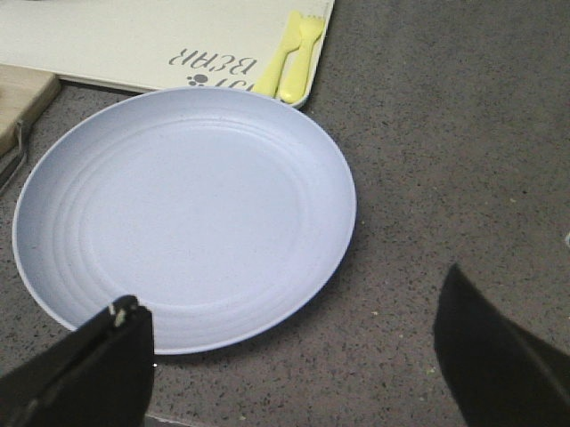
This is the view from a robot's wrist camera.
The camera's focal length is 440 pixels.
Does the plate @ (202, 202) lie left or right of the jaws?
left

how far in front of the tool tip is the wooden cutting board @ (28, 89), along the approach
roughly 29.2cm

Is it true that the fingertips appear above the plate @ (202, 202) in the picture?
no

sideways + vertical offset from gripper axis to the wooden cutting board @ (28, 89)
left: 22.4cm, up: 2.9cm

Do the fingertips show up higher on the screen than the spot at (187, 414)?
yes

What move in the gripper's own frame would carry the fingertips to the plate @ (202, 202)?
left: 6.5cm, down: 4.5cm, forward: 21.4cm

